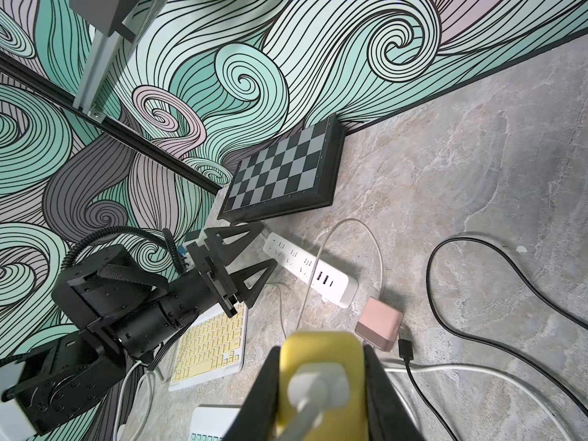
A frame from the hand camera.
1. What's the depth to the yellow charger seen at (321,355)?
approx. 72 millimeters
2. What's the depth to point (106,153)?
approx. 731 millimeters
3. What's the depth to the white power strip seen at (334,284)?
approx. 352 millimeters
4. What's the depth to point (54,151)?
approx. 661 millimeters
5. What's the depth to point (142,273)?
approx. 316 millimeters
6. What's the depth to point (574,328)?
approx. 183 millimeters
